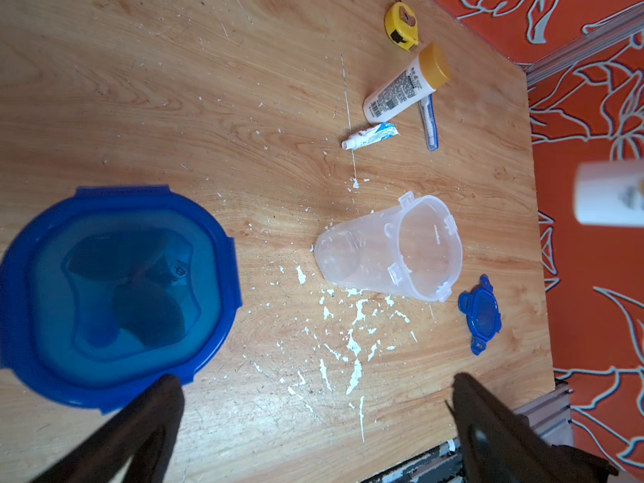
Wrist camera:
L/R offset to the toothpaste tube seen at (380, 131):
right by 8.9 centimetres
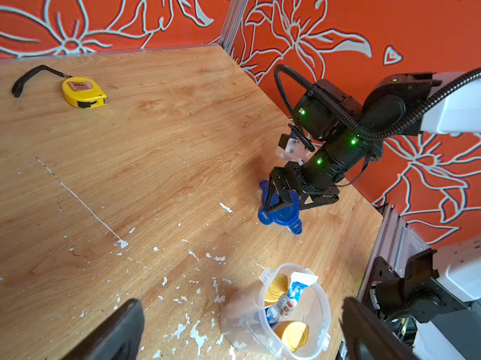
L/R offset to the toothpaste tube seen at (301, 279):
right by 6.3 centimetres
